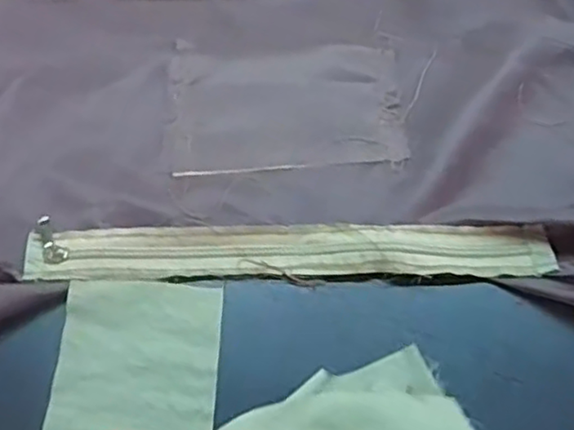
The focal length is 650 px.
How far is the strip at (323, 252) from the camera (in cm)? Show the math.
Endpoints: (25, 248), (550, 248)
Actual size ≈ 33.8 cm
Apparent size = 550 - 25 = 525 px
Depth = focal length * actual size / apparent size = 650 * 33.8 / 525 = 41.8 cm
